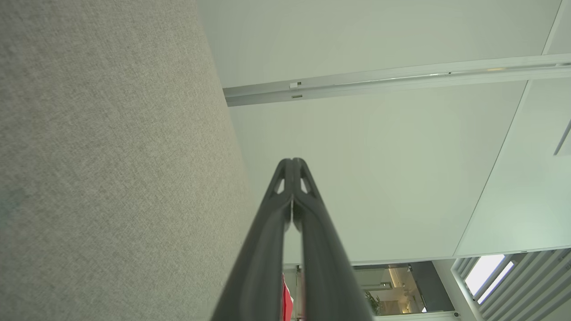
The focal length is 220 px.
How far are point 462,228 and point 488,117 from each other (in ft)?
1.932

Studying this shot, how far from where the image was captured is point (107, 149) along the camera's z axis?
156 millimetres

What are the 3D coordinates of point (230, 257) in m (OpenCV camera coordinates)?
(-0.086, 0.154, 0.355)

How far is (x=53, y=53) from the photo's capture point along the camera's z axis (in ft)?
0.393

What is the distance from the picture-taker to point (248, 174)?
90.6 centimetres

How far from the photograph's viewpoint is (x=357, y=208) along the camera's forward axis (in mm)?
989

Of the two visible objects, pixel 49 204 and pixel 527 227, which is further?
pixel 527 227

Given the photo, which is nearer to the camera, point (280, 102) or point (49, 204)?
point (49, 204)

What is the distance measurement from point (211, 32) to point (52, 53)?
0.571 meters

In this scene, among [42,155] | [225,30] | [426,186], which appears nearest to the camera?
[42,155]

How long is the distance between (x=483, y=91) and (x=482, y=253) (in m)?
0.962

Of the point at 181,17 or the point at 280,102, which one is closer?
the point at 181,17

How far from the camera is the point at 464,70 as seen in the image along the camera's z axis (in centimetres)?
63.9

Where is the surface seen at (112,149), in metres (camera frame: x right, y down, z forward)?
(-0.128, -0.008, 0.160)

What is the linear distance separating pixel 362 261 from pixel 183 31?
4.324ft

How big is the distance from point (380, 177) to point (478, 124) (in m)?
0.374

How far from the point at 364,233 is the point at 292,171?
112.7 cm

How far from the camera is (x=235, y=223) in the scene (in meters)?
0.390

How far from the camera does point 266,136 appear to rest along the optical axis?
802mm

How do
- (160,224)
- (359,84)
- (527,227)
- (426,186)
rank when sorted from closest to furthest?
(160,224), (359,84), (426,186), (527,227)

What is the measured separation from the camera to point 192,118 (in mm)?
272

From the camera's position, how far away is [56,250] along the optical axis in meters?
0.121

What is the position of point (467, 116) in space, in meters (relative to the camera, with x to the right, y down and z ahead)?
(0.616, -0.148, 0.722)
